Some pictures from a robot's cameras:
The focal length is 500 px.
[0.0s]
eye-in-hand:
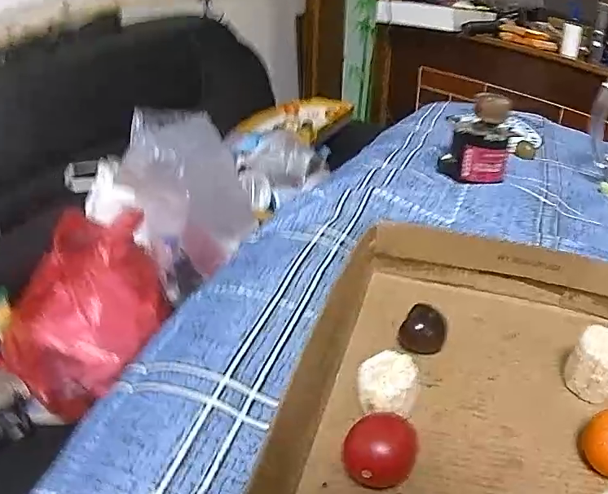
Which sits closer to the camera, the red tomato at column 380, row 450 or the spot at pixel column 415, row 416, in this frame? the red tomato at column 380, row 450
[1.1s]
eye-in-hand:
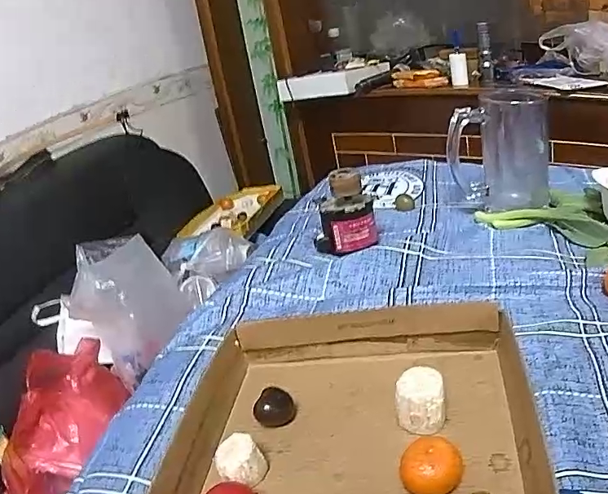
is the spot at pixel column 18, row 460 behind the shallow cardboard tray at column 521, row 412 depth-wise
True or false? true
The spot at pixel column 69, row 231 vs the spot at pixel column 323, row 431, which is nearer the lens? the spot at pixel column 323, row 431
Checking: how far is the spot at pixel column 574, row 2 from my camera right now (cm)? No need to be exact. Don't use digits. ninety-eight centimetres
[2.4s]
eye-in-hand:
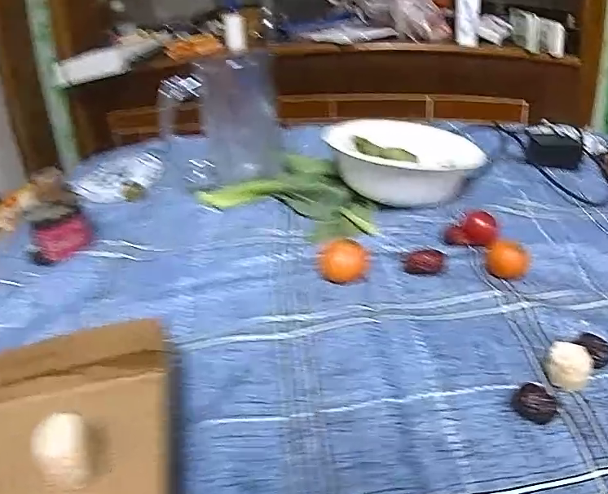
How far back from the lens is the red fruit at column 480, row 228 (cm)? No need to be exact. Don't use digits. thirty-nine centimetres
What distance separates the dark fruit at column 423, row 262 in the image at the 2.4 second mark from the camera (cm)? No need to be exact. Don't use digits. thirty-seven centimetres
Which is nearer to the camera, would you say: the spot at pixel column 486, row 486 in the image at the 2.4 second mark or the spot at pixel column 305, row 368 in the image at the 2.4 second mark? the spot at pixel column 486, row 486 in the image at the 2.4 second mark
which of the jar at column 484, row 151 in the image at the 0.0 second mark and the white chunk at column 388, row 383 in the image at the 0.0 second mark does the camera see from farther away the jar
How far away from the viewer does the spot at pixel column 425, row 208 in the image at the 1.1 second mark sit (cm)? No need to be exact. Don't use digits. sixty-two centimetres
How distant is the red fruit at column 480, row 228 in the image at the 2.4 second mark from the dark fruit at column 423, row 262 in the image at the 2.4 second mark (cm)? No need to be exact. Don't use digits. seven centimetres
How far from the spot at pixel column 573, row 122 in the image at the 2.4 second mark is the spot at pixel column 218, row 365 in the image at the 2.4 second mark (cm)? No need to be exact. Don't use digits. ninety-five centimetres
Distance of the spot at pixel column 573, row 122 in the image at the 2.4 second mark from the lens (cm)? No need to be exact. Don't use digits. ninety-four centimetres
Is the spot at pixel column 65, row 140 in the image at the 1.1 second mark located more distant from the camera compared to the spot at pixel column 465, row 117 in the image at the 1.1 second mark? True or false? true
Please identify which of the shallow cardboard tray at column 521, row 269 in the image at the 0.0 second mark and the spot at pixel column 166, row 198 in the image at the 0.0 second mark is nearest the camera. the shallow cardboard tray at column 521, row 269 in the image at the 0.0 second mark
